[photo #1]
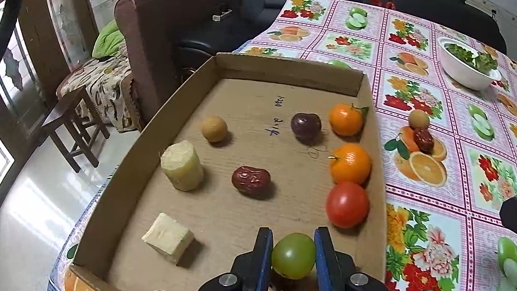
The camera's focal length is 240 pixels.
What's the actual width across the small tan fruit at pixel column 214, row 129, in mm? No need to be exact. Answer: 26 mm.
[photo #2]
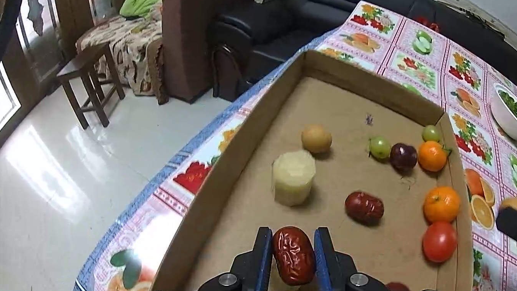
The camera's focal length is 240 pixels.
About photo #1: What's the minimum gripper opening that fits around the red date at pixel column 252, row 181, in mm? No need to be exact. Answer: 32 mm.
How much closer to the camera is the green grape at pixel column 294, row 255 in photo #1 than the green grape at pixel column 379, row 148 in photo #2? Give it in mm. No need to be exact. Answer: 105 mm.
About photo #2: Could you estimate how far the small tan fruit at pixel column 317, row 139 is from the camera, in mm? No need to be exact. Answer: 203 mm.
